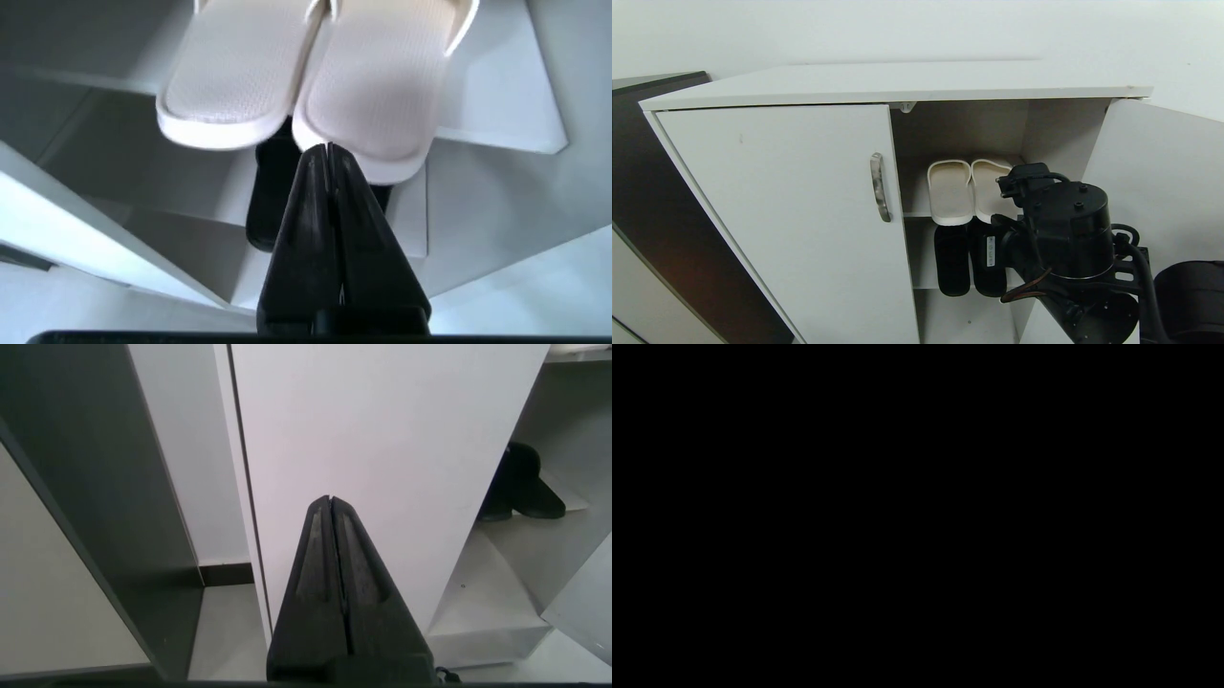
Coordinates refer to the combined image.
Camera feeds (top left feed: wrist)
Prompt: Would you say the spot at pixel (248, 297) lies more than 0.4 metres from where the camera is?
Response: yep

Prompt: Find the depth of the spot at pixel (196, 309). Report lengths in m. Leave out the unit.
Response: 0.681

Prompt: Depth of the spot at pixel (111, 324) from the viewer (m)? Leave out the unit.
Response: 0.676

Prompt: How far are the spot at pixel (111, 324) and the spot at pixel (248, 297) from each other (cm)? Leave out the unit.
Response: 36.1

